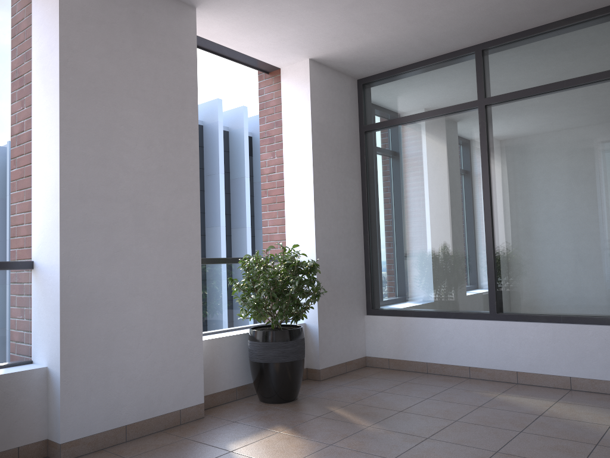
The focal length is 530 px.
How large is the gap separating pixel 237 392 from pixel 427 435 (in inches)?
62.2

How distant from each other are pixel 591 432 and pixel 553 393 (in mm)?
919

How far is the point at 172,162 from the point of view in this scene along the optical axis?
357 cm

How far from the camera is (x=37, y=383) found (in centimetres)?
294

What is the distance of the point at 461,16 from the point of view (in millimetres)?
4092

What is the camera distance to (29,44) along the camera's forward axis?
10.7 ft

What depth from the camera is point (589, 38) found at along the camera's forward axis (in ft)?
13.4

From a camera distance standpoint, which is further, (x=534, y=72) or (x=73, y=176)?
(x=534, y=72)

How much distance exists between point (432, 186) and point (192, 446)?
10.1 ft

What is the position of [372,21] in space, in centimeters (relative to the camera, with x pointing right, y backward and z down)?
(52, -412, -162)

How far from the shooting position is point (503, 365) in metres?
4.38

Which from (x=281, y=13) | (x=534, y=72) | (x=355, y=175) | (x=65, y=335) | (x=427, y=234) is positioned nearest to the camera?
(x=65, y=335)

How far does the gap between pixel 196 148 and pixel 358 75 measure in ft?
7.44

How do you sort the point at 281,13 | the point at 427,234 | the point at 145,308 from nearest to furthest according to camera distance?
the point at 145,308
the point at 281,13
the point at 427,234

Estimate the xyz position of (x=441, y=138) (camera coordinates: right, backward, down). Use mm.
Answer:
(1251, -4854, -835)

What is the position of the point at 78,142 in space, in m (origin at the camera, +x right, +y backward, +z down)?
(-1.32, -3.07, -0.50)

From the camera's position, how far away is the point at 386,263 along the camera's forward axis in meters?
5.18

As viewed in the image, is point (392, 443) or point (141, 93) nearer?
point (392, 443)

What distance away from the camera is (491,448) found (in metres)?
2.87

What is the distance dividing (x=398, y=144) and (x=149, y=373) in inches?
123

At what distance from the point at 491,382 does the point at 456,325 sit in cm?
54

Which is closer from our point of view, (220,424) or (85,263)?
(85,263)

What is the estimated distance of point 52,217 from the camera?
118 inches
